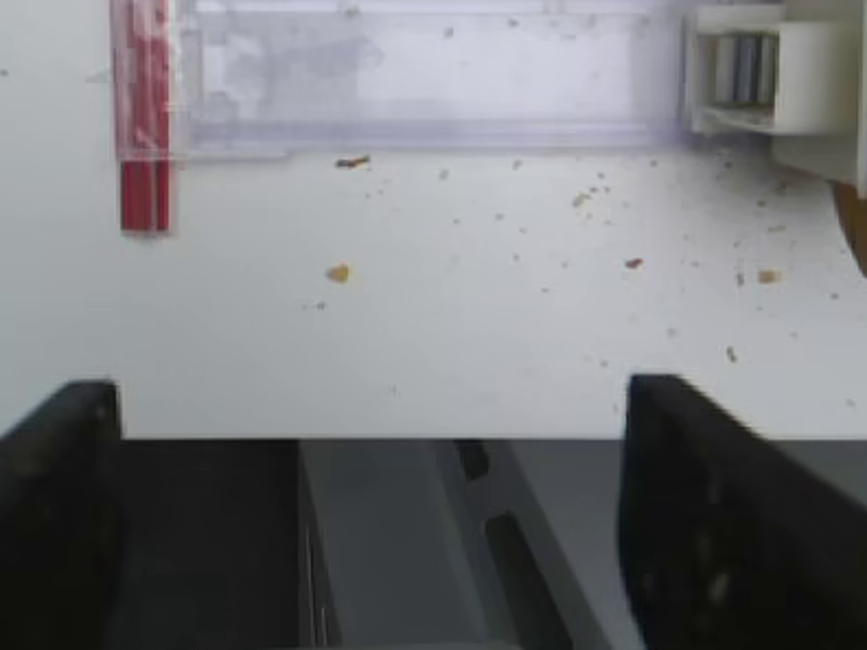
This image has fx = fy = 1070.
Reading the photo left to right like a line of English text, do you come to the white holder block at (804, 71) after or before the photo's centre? after
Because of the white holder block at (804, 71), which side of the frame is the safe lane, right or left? left
